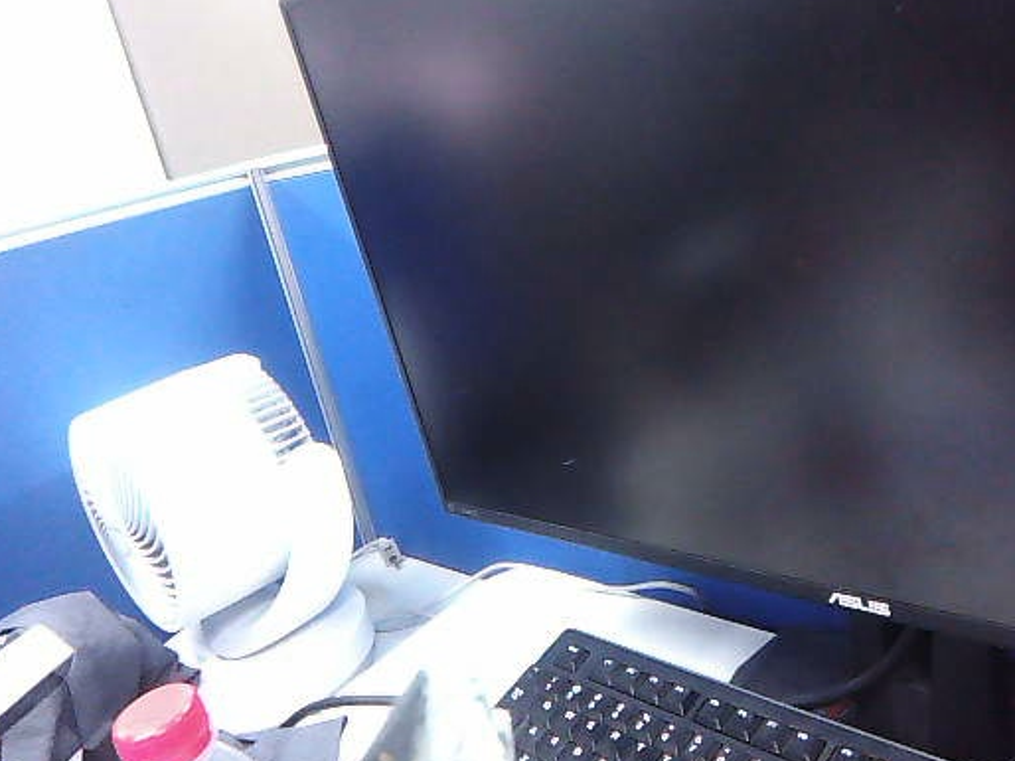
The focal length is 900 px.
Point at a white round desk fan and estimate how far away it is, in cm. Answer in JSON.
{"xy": [218, 507], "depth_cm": 69.3}
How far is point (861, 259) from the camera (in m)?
0.361
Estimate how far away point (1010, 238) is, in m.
0.321
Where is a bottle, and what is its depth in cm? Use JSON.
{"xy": [168, 746], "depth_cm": 28.8}
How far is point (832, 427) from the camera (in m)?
0.400
